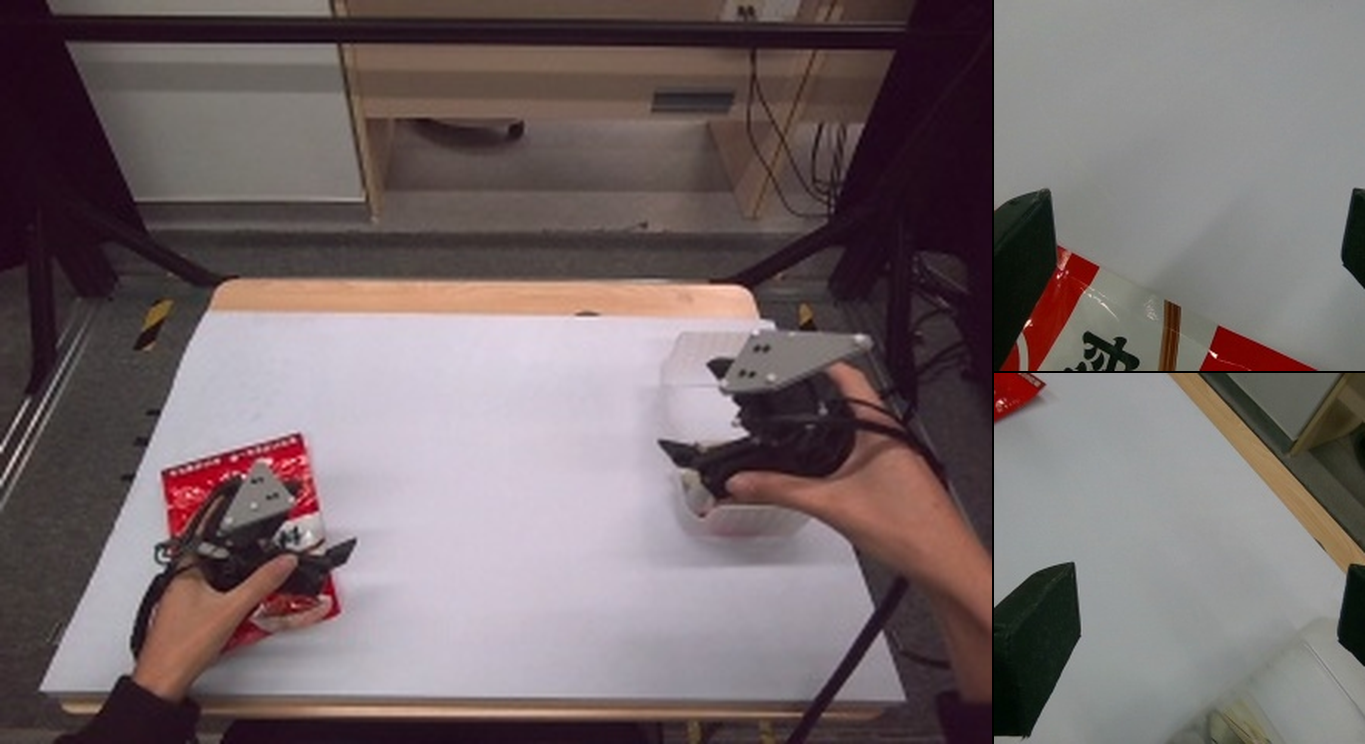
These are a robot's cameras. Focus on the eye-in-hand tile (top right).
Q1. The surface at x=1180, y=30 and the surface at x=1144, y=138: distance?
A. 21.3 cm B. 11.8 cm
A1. B. 11.8 cm

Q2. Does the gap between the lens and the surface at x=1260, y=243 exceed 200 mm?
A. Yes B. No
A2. B. No

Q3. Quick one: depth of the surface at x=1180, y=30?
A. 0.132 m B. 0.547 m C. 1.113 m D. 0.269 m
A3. D. 0.269 m

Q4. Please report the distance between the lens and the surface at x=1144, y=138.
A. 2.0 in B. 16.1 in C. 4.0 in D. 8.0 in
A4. D. 8.0 in

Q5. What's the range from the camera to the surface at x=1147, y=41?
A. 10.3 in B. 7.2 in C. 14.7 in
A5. A. 10.3 in

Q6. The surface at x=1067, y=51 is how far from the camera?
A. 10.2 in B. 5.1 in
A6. A. 10.2 in

